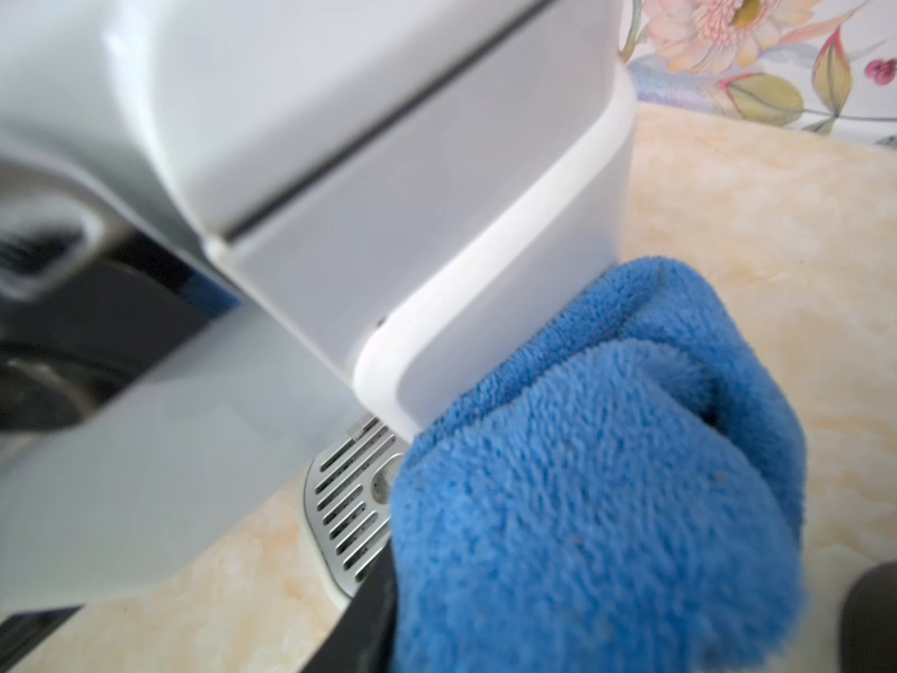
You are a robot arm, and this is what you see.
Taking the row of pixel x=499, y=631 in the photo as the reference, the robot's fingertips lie above it.
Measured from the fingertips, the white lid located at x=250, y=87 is 0.096m away.
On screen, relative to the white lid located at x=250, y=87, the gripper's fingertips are lower.
